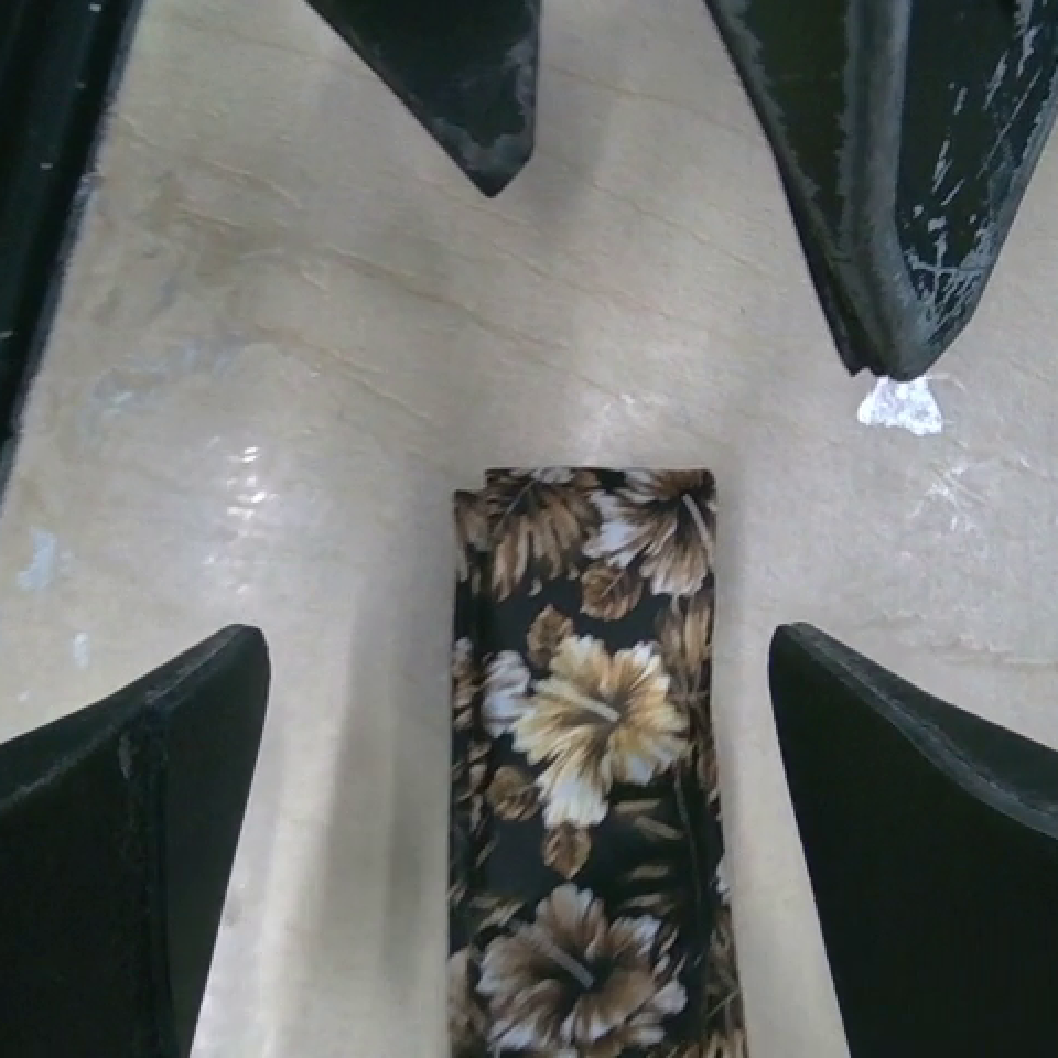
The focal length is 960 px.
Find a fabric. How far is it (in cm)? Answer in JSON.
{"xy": [589, 891], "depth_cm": 14.2}
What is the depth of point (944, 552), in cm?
19.1
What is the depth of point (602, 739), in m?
0.15
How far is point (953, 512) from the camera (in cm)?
19.3
